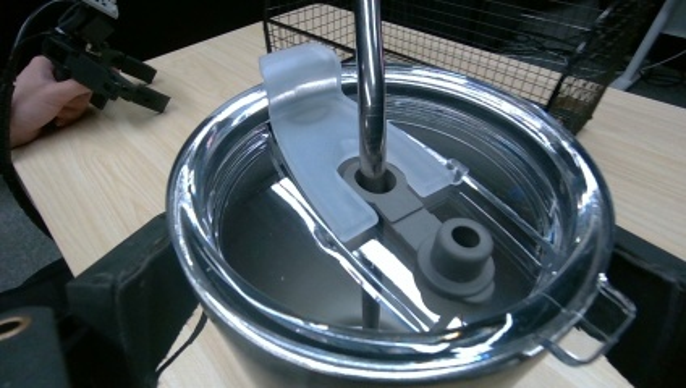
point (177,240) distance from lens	2.7 in
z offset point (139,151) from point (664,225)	3.7 in
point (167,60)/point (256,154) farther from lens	point (167,60)
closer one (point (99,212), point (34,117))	point (99,212)
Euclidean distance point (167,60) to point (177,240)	23.7 in
